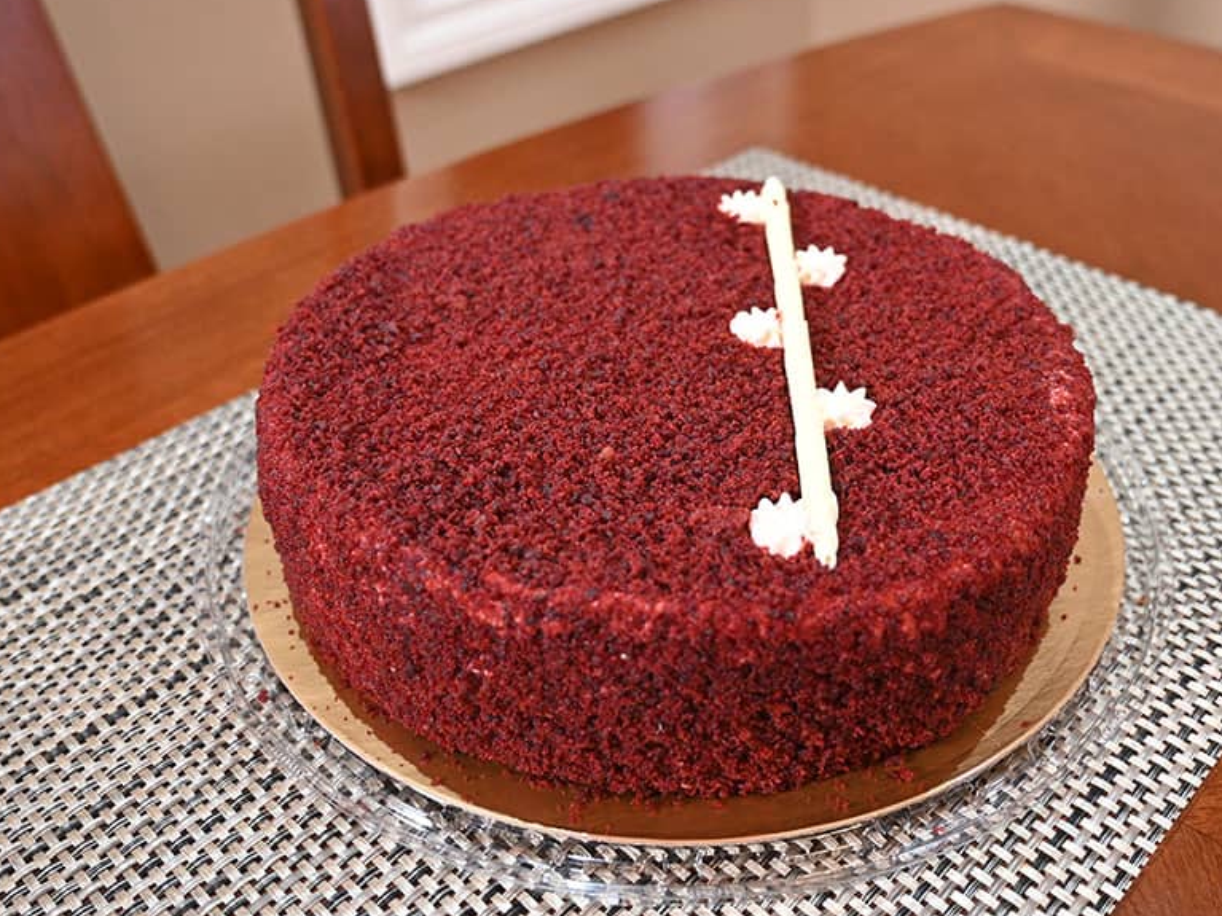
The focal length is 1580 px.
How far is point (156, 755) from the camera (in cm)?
42.2
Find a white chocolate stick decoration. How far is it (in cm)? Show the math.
Position in the image: (797, 365)
Endpoints: (767, 182), (830, 569)
Span in the image = √((830 - 767)² + (569 - 182)²) = 392 px
Actual span ≈ 10.9 cm
Distance = focal length × actual span / span in the image = 1580 × 10.9 / 392 = 43.9 cm
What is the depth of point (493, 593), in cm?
39.3
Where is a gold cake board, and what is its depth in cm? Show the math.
Position in the image: (712, 814)
Endpoints: (338, 738), (1079, 685)
Span in the image = √((1079 - 338)² + (738 - 685)²) = 743 px
Actual span ≈ 19.7 cm
Distance = focal length × actual span / span in the image = 1580 × 19.7 / 743 = 41.9 cm
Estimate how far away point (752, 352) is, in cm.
47.2
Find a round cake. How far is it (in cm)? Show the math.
Position in the image: (636, 483)
Endpoints: (263, 470), (1077, 499)
Span in the image = √((1077 - 263)² + (499 - 470)²) = 815 px
Actual span ≈ 21.9 cm
Distance = focal length × actual span / span in the image = 1580 × 21.9 / 815 = 42.5 cm
